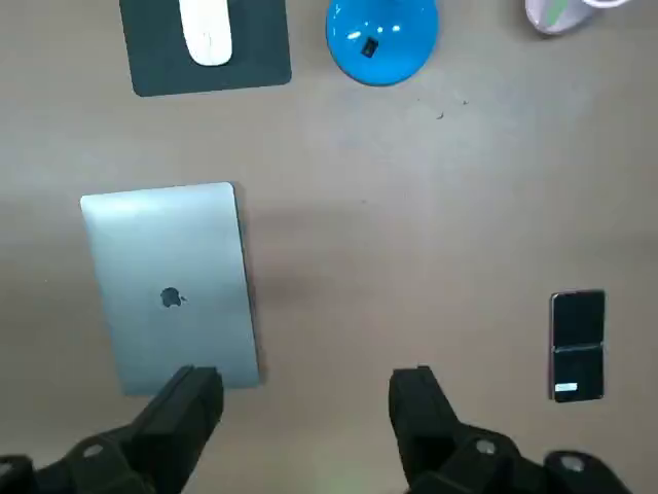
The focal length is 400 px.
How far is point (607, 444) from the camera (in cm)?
60.3
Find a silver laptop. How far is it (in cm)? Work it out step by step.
Position in the image: (166, 246)
Edge pixels: (103, 300), (245, 280)
Size in pixels = √((245 - 103)² + (300 - 280)²) = 143 px
Real size ≈ 21.1 cm
Depth = focal length · real size / size in pixels = 400 · 21.1 / 143 = 59.0 cm
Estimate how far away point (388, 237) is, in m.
0.547
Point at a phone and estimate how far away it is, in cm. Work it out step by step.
Position in the image: (577, 311)
Edge pixels: (550, 345), (603, 346)
Size in pixels = √((603 - 550)² + (346 - 345)²) = 53 px
Real size ≈ 7.6 cm
Depth = focal length · real size / size in pixels = 400 · 7.6 / 53 = 57.4 cm
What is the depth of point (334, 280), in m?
0.560
